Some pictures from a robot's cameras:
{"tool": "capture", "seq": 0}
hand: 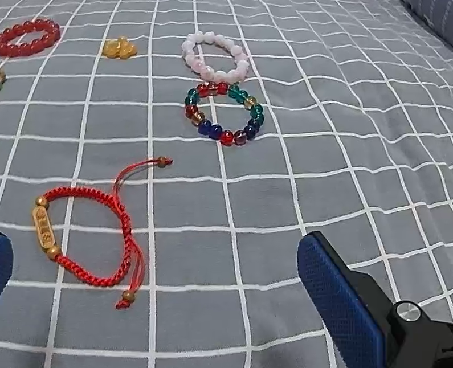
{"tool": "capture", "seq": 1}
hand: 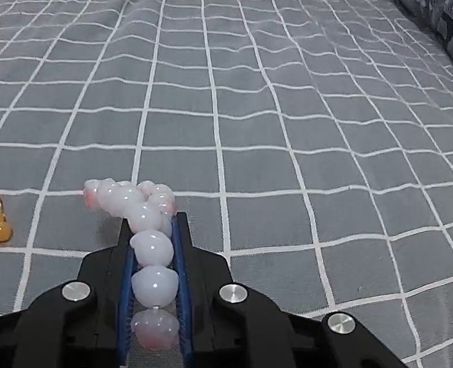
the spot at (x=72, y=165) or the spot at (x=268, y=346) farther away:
The spot at (x=72, y=165)
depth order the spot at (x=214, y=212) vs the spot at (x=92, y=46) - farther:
The spot at (x=92, y=46)
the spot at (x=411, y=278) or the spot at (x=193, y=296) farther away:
The spot at (x=411, y=278)
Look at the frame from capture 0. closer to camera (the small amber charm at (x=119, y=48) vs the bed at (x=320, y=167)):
The bed
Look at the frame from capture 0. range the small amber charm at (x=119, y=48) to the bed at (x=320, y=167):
21 centimetres
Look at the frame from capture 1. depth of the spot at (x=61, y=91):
23 centimetres
